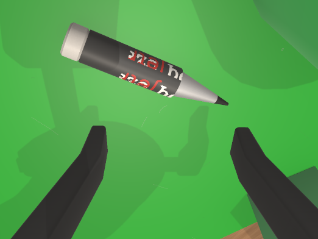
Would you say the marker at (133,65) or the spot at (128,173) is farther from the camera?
spot at (128,173)
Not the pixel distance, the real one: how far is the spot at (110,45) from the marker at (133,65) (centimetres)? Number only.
1.4
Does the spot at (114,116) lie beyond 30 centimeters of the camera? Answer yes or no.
No
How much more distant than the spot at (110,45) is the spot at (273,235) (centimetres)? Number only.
5.6
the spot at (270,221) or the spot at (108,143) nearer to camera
spot at (270,221)
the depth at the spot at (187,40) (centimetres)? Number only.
15.0
